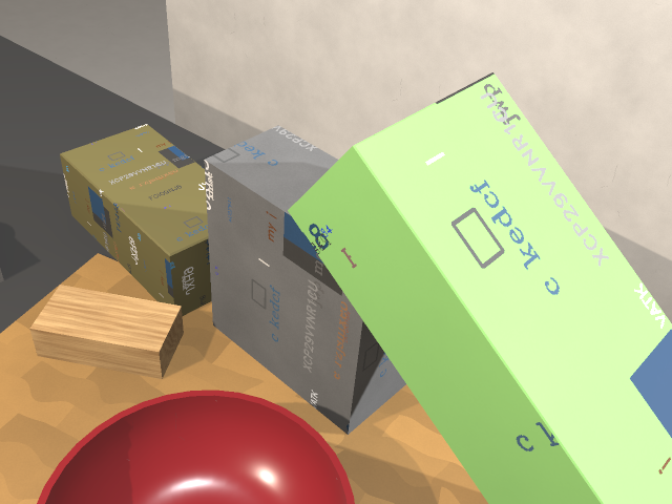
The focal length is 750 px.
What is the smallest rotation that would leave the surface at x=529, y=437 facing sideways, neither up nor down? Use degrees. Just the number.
0
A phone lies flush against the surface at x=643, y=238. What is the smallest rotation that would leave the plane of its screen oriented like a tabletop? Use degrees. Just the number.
90
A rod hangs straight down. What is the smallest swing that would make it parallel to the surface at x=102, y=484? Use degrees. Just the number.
39
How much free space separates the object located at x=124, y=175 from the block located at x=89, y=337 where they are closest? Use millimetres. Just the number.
7
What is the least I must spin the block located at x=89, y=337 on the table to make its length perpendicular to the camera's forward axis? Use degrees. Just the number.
10
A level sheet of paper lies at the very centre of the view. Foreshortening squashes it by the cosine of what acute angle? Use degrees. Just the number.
50
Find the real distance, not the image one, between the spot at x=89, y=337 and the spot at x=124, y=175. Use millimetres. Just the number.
100
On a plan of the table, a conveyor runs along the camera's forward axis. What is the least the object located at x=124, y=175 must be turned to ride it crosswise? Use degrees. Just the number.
48
